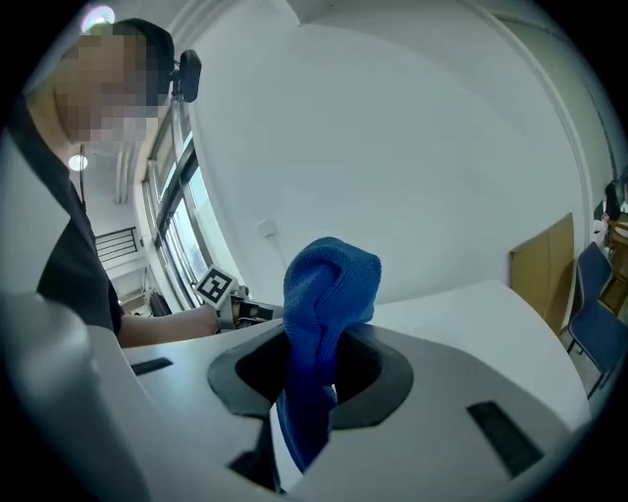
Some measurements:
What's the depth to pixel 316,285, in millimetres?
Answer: That's 76 mm.
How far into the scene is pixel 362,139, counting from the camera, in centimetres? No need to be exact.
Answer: The depth is 49 cm.
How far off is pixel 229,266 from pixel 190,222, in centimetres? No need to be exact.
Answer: roughly 75 cm
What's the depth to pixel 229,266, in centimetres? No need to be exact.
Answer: Approximately 148 cm.
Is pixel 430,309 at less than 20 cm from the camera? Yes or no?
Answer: No
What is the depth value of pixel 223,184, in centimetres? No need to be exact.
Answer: It's 81 cm away.
